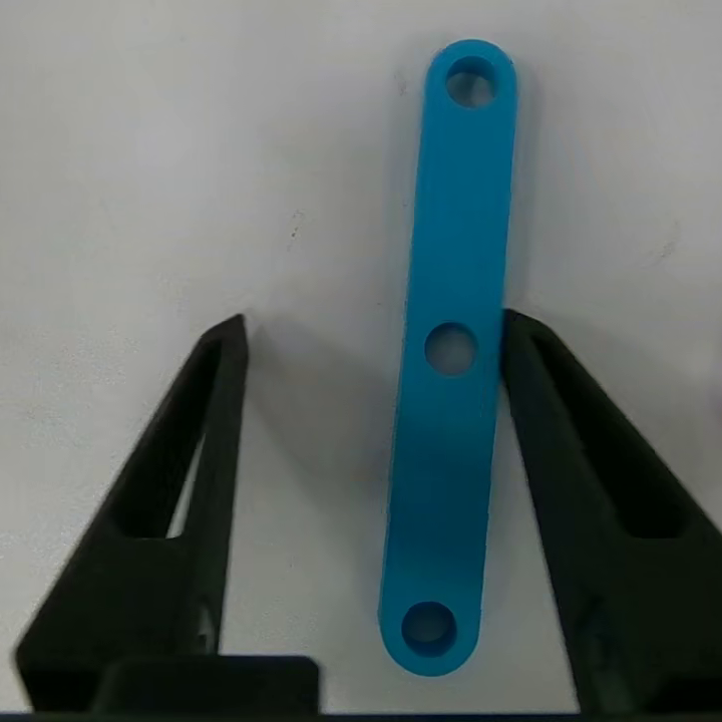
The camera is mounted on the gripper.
Query: How much is the width of the long blue holed strip, in centimeters?
Result: around 2cm
Query: Determine the length of the long blue holed strip. Measure in centimeters.
Result: around 12cm
